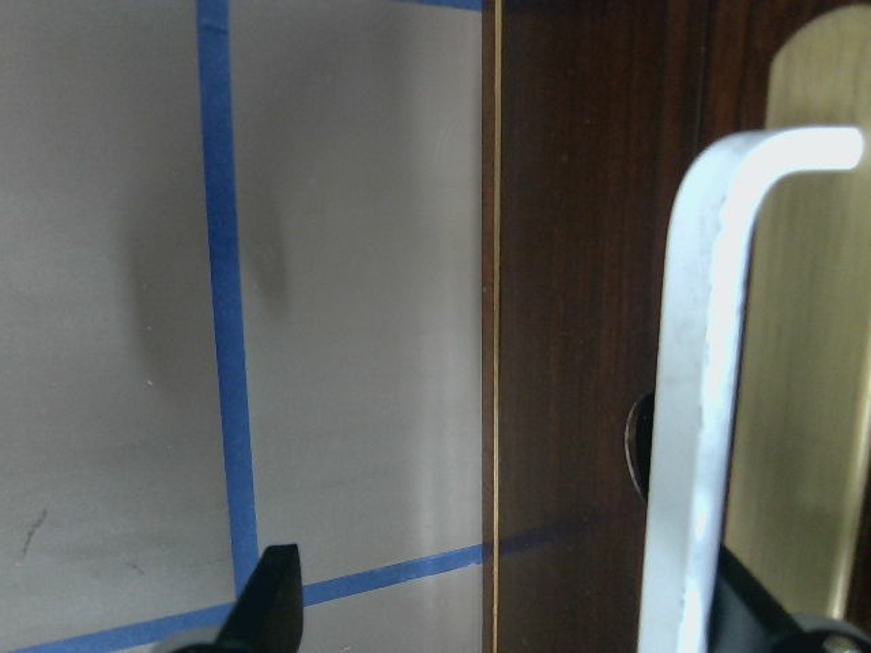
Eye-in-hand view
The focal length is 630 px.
Prompt: Give the two-axis move, ignoring depth, that centers the gripper on the white handle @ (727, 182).
Response: 3.6 cm right, 8.8 cm up.

Prompt: How far away from the viewer does the white handle sit?
Response: 10.6 cm.

